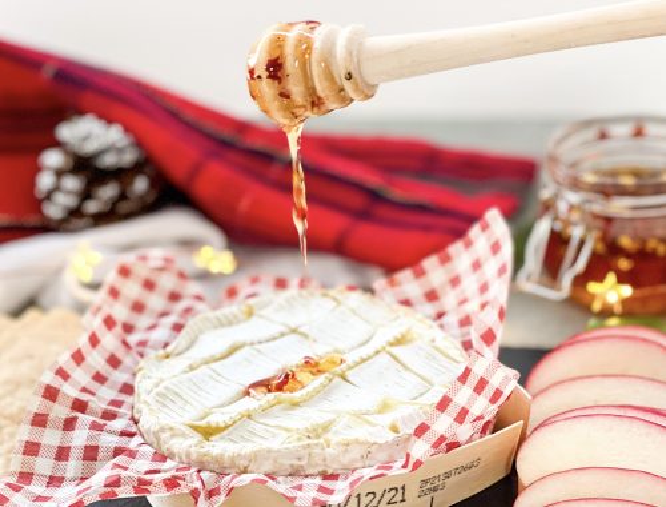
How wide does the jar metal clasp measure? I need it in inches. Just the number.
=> 1.0
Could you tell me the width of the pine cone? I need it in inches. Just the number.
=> 2.0
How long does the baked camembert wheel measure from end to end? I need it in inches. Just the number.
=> 4.4
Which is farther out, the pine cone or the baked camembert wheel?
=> pine cone
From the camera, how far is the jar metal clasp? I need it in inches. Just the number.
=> 27.2
